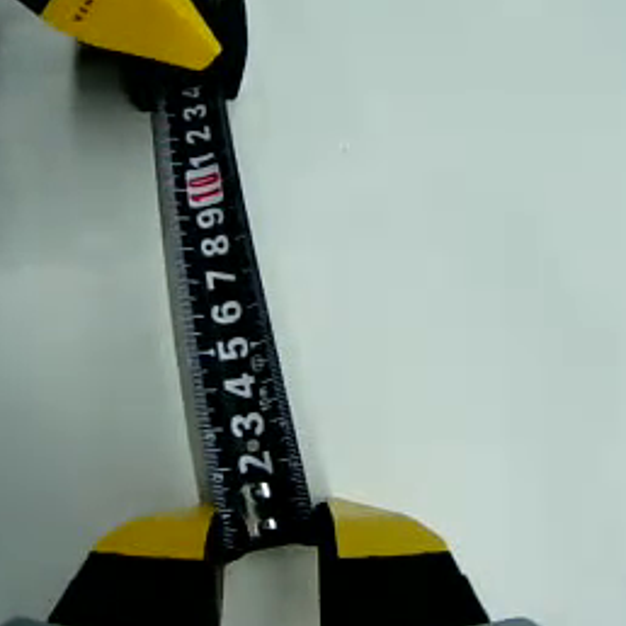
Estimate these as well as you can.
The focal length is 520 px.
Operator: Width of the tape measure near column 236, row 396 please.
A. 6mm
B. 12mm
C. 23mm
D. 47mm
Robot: C.
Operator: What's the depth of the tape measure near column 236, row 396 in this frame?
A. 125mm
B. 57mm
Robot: A.
